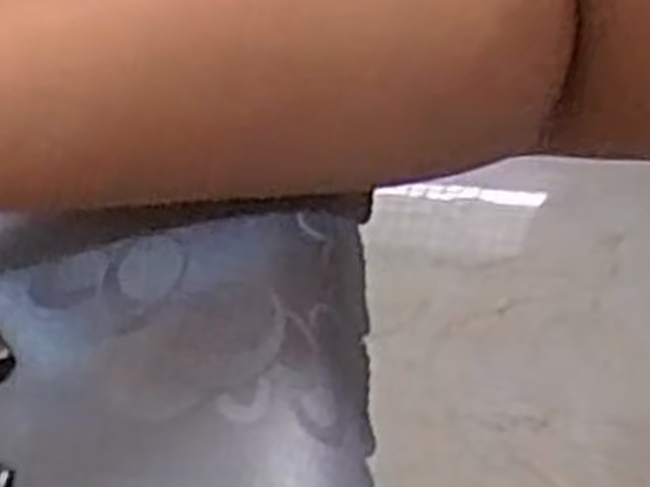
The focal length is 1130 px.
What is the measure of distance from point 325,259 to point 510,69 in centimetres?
6.5

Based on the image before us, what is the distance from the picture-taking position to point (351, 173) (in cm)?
28.0

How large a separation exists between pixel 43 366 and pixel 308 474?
6.4 centimetres

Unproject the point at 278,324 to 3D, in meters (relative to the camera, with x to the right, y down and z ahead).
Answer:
(-0.011, 0.019, 0.266)

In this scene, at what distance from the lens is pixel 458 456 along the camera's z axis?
3.721 feet

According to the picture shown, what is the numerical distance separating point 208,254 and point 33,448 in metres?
0.066

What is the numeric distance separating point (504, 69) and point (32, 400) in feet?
0.461

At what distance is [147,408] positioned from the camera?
0.810 feet

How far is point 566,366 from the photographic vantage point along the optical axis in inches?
48.00

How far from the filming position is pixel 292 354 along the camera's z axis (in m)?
0.263

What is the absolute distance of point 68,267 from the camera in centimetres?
26.5

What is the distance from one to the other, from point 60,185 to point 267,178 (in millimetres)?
58

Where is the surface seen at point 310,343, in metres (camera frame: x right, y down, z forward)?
(-0.004, 0.024, 0.269)

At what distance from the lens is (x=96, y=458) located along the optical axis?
23.7 centimetres

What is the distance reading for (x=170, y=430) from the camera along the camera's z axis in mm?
244

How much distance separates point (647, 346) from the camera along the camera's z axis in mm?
1247

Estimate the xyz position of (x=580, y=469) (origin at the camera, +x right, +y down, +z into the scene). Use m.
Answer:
(0.246, 0.223, 1.162)

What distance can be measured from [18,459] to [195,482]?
0.125ft
